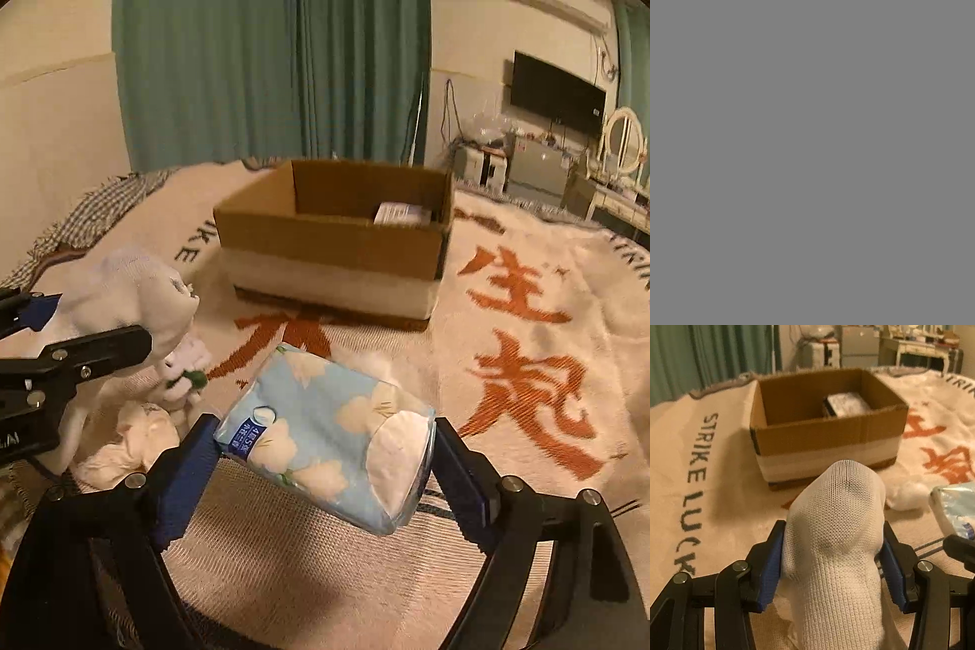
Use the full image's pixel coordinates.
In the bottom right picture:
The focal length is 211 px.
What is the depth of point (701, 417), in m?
0.463
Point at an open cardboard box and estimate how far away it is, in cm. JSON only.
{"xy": [826, 434], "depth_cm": 25.6}
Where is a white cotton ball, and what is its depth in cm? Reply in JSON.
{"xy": [907, 494], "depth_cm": 23.4}
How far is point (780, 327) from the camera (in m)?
1.722
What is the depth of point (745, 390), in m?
0.538
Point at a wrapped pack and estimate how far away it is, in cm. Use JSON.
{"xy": [846, 403], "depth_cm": 37.6}
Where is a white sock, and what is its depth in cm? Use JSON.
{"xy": [836, 550], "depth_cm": 8.2}
